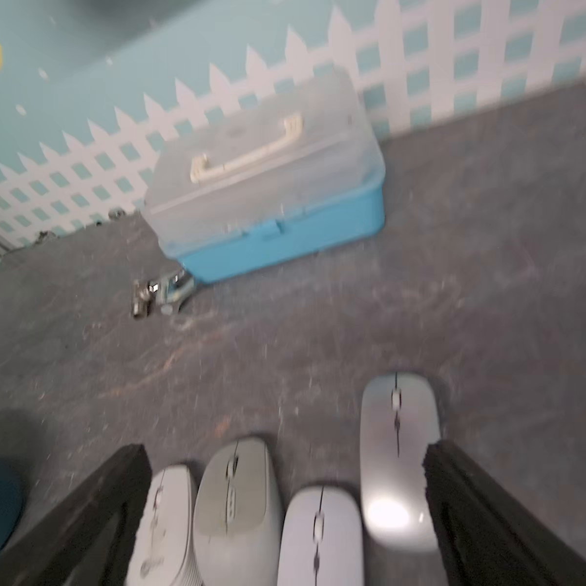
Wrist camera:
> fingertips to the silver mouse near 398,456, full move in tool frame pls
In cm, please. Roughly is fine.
8 centimeters right, 12 centimeters down, 10 centimeters forward.
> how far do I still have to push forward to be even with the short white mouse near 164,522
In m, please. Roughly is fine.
~0.09 meters.
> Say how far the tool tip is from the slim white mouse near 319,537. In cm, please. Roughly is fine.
~17 centimeters.
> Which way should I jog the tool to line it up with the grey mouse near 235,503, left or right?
Left.
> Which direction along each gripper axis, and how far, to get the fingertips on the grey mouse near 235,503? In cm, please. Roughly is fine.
4 centimeters left, 16 centimeters down, 9 centimeters forward.
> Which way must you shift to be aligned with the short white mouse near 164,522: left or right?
Left.
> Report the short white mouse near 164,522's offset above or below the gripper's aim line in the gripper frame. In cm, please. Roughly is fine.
19 centimeters down.
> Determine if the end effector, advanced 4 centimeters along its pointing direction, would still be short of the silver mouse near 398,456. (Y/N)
Y.
